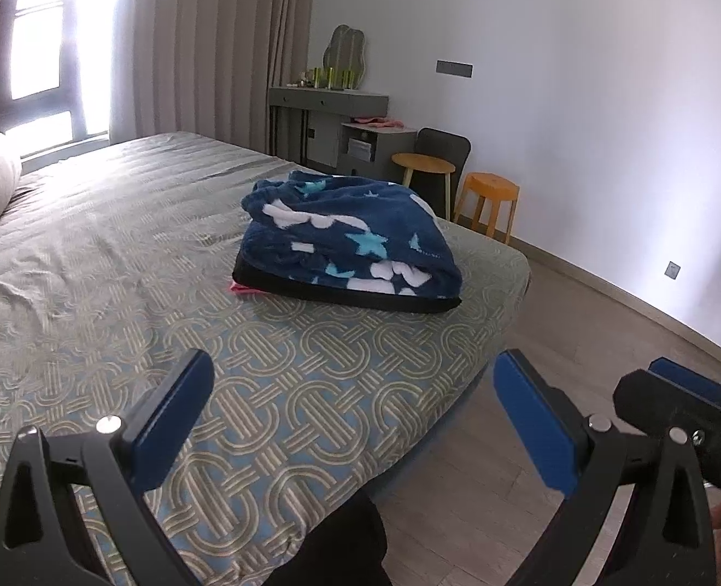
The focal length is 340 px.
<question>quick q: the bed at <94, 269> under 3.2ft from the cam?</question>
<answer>Yes.</answer>
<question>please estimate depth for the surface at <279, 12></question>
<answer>6.4ft.</answer>
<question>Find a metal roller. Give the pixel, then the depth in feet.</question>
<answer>Not visible.</answer>
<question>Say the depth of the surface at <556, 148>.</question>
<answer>5.0ft.</answer>
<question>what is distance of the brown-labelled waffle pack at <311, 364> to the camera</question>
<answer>Not visible.</answer>
